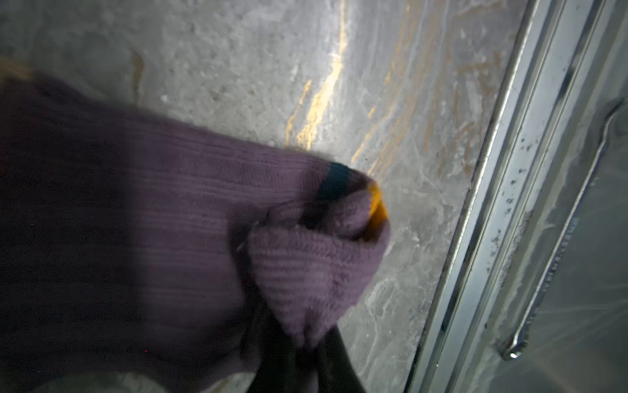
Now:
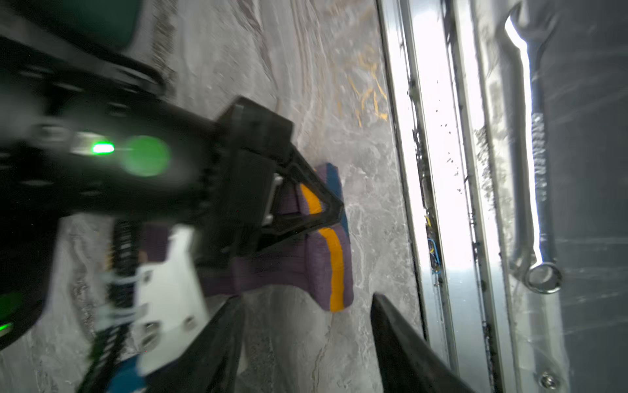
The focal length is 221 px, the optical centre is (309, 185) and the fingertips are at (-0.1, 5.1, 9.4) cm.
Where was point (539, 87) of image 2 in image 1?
[588, 195]
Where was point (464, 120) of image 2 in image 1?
[525, 199]
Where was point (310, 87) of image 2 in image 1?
[400, 81]
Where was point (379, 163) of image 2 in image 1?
[437, 230]
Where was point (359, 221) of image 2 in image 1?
[389, 299]
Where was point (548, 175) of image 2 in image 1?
[557, 270]
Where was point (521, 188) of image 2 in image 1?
[529, 278]
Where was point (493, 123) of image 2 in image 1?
[542, 212]
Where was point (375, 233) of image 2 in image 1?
[400, 313]
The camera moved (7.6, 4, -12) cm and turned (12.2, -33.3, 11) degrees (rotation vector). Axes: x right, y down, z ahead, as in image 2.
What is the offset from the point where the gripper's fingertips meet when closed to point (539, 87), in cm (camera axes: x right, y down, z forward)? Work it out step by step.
Same point in image 1: (588, 195)
Lens distortion: small
With the camera's turn undone = (588, 195) rotated by (-12.2, 33.3, -11) degrees = (2747, 13)
Shift in x = 2747 - 539 = 2208 px
Pixels from centre = 2747 - 309 = 2438 px
Depth = (focal length × move right - pixels from centre × move ahead) / shift = (221 × 7.6 - 2438 × (-12)) / 2208 = (1679.6 - (-29256)) / 2208 = 30935.6 / 2208 = 14.0 cm
Right of the camera ≈ 14.6 cm
Down from the camera ≈ -5.8 cm
From the fingertips = (right, down, depth) - fingertips = (14.6, -5.8, 14.0) - (-0.1, 5.1, 9.4) = (14.7, -10.9, 4.6) cm
Would the fingertips close on that exact spot? no
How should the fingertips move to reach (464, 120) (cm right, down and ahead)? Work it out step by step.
Same point in image 1: (525, 199)
Lens distortion: small
With the camera's turn undone = (525, 199) rotated by (-12.2, 33.3, -11) degrees = (1355, 164)
Shift in x = 1355 - 464 = 891 px
Pixels from centre = 1355 - 309 = 1046 px
Depth = (focal length × move right - pixels from centre × move ahead) / shift = (221 × 7.6 - 1046 × (-12)) / 891 = (1679.6 - (-12552)) / 891 = 14231.6 / 891 = 16.0 cm
Right of the camera ≈ 11.3 cm
Down from the camera ≈ -4.5 cm
From the fingertips = (right, down, depth) - fingertips = (11.3, -4.5, 16.0) - (-0.1, 5.1, 9.4) = (11.4, -9.6, 6.6) cm
Would the fingertips close on that exact spot? no
